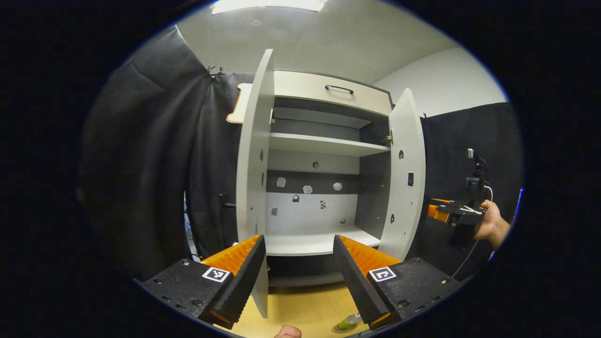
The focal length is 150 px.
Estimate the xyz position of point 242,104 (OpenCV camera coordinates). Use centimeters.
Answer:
(-32.2, -42.6, 71.8)

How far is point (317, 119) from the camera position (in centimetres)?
68.7

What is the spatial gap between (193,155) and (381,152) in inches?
36.15

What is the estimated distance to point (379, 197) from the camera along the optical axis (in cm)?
56.5

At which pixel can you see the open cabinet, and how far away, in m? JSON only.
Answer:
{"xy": [324, 188], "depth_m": 0.722}

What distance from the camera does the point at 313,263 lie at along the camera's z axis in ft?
1.963

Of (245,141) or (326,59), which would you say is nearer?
(245,141)

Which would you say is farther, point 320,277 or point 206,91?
point 206,91

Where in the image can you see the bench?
(300, 310)

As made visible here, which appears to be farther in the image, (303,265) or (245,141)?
(303,265)

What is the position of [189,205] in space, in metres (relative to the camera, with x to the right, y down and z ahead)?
(-0.581, 0.202, 0.617)

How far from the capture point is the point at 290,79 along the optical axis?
45.7 cm

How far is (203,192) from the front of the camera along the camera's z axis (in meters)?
0.665

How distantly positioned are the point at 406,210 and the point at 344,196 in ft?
1.230

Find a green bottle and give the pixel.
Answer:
(348, 322)

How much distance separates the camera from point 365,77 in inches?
64.85

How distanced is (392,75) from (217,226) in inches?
110.66

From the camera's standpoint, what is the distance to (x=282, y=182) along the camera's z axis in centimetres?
68.6

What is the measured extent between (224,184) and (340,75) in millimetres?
2153

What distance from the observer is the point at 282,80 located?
1.480 feet
